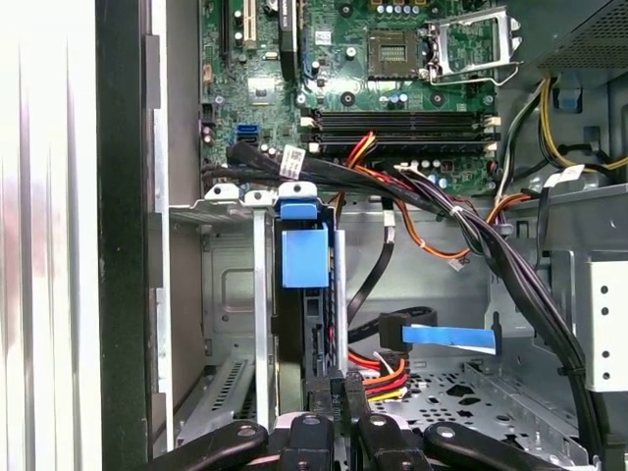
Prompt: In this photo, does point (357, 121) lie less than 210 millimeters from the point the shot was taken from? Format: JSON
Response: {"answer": false}

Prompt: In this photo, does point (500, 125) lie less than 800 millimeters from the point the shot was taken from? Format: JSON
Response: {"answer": true}

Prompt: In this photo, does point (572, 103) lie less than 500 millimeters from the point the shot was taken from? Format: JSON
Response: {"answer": true}

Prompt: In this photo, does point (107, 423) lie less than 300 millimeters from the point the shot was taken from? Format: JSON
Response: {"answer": true}

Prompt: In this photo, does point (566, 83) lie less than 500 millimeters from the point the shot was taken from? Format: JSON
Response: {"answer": true}

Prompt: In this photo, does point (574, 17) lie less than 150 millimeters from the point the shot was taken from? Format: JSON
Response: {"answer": false}

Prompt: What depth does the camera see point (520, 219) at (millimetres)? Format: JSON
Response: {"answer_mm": 285}

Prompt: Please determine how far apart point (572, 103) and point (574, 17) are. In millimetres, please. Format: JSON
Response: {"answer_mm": 115}

